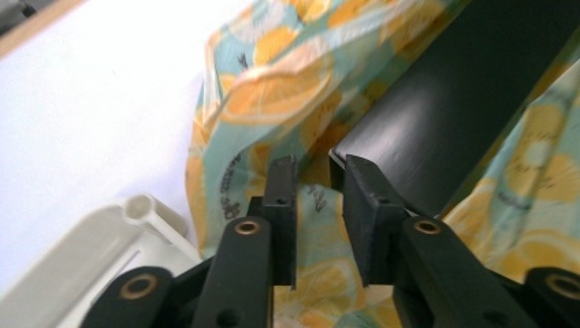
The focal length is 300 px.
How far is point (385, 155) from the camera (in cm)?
11.8
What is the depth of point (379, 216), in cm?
7.3
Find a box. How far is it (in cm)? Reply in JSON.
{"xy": [452, 116], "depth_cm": 12.2}
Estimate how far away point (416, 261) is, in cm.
6.2
